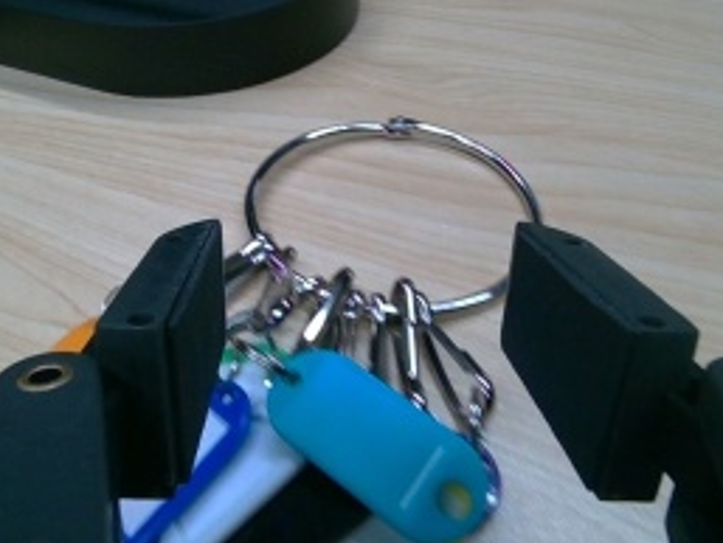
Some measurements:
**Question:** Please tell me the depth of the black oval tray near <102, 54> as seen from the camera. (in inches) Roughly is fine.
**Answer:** Its depth is about 9 in.

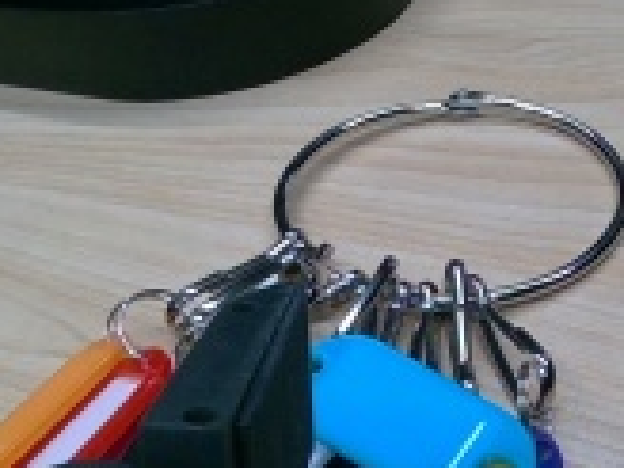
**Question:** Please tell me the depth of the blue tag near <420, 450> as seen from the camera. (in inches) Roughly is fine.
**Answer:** Its depth is about 5 in.

